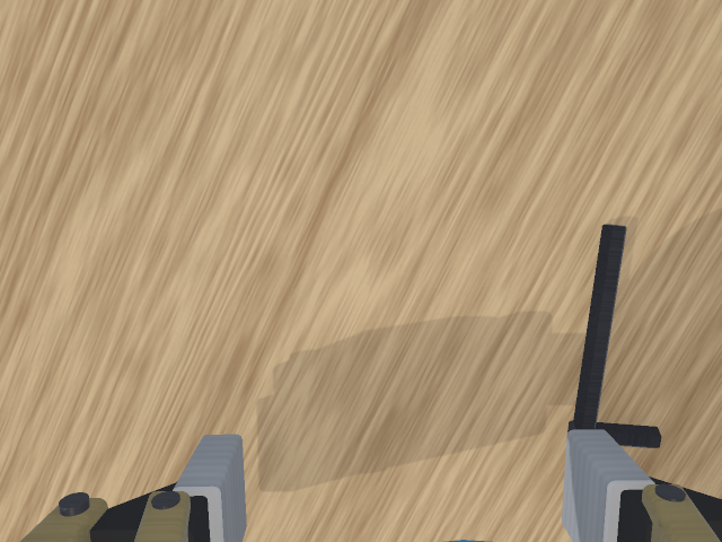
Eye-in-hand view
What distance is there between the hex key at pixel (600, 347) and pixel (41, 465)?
Approximately 5.1 inches.

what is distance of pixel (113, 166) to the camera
Approximately 4.8 inches.

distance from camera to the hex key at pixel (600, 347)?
Approximately 4.9 inches.

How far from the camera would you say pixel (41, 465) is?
Approximately 5.3 inches.

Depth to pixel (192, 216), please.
Approximately 4.9 inches.

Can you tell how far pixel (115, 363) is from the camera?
Approximately 5.1 inches.

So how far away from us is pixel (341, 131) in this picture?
Approximately 4.8 inches.

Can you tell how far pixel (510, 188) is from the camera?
Approximately 4.8 inches.

